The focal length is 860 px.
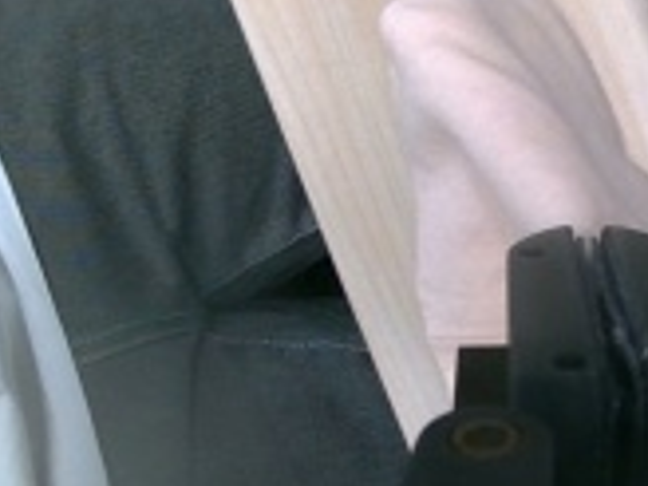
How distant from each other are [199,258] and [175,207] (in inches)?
1.14

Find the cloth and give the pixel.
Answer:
[547, 171]

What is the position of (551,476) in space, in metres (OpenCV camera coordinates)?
(0.017, 0.018, 0.064)

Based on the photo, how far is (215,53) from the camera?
396 mm

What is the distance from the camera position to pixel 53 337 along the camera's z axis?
0.41 m

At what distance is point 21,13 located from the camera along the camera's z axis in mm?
428

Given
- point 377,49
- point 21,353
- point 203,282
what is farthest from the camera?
point 203,282

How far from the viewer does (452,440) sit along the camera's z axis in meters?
0.07

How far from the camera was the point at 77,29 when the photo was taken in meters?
0.41

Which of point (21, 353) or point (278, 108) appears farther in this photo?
point (21, 353)

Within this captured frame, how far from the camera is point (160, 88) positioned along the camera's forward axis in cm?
40.2

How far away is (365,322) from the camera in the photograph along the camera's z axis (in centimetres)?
28.6

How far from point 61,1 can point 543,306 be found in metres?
0.38

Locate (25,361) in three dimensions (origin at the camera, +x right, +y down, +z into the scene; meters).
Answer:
(-0.125, 0.051, 0.407)

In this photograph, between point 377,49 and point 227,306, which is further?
point 227,306

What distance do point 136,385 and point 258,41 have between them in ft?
0.62

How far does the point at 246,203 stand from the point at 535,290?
0.34 m

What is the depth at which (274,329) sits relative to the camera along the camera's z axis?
1.465ft
